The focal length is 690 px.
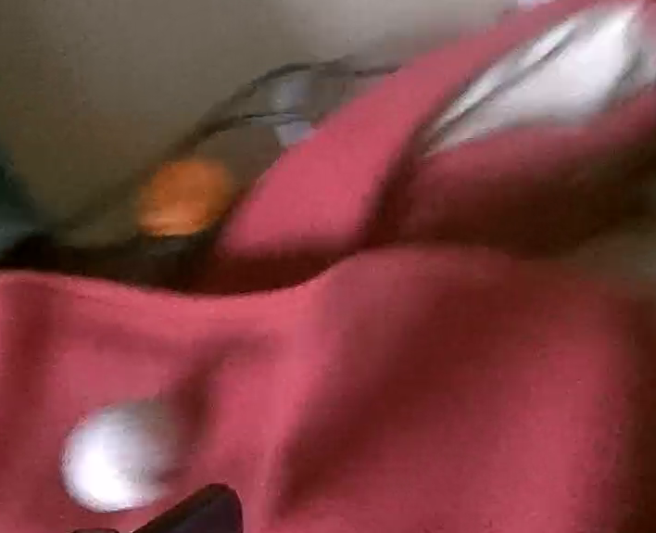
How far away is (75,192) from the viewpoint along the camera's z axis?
1.583 ft

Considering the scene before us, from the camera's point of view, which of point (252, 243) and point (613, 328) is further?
point (252, 243)

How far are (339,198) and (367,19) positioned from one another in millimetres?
232

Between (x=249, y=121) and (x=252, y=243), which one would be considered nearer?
(x=252, y=243)

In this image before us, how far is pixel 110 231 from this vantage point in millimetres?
499

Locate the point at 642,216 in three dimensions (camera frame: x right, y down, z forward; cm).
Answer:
(15.7, -2.7, 32.5)

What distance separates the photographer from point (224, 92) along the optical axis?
1.622 feet

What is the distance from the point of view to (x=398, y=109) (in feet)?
1.133

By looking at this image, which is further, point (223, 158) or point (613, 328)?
point (223, 158)

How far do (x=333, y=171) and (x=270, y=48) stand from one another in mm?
194

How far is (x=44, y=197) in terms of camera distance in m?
0.475

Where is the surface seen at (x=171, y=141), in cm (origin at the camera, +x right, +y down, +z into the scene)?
(-11.5, -9.1, 49.4)

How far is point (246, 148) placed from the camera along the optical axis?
487 mm

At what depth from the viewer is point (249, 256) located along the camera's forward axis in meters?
0.344

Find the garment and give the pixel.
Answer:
(441, 415)

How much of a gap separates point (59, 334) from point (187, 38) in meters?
0.240

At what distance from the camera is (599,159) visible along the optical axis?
0.325 meters

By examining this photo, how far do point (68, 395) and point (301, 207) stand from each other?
0.478ft
